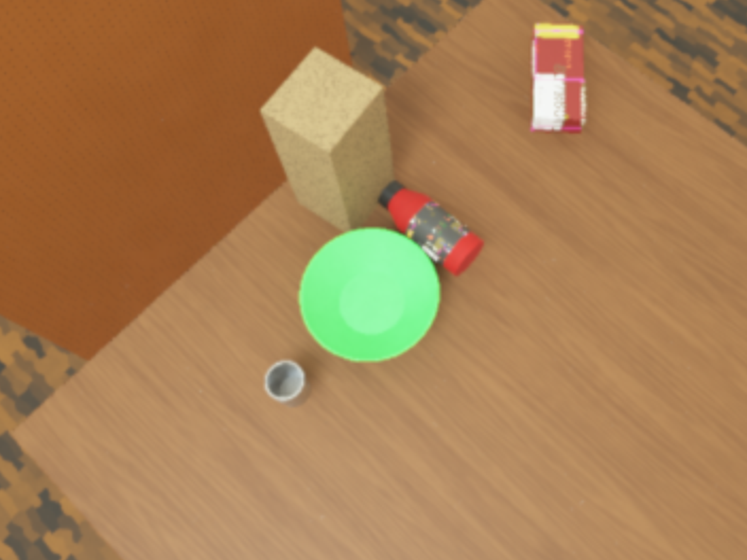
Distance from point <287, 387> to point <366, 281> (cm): 12.6
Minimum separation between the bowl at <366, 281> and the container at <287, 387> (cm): 3.0
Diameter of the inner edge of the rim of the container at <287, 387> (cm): 3.1
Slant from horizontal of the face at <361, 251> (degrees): 43
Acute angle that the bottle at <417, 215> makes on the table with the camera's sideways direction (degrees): 43
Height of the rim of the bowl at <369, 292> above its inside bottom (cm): 3.0
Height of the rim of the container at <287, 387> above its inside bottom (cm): 4.9
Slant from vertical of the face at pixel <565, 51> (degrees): 90
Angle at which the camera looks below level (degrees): 71
